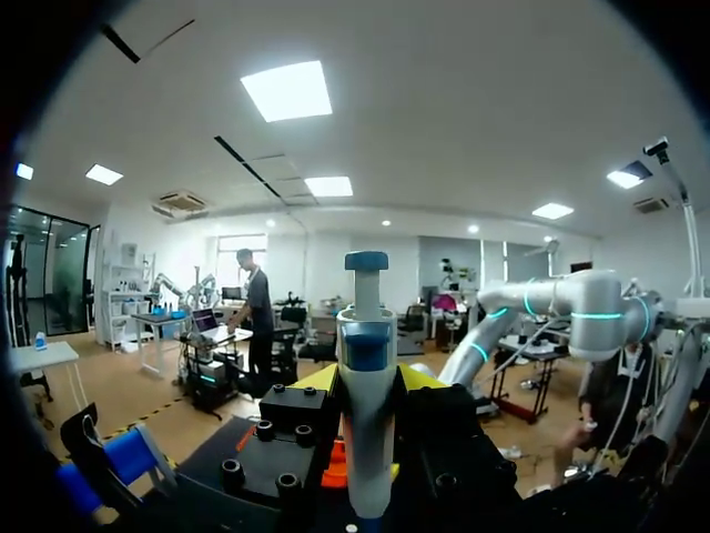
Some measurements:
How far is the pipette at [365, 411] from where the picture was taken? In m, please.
0.09 metres
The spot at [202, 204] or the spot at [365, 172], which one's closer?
The spot at [365, 172]
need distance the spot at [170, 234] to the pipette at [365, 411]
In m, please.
5.78 metres
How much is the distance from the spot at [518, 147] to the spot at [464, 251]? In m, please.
3.83 metres
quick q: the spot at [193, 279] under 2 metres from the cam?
No
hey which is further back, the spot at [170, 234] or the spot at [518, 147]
The spot at [170, 234]
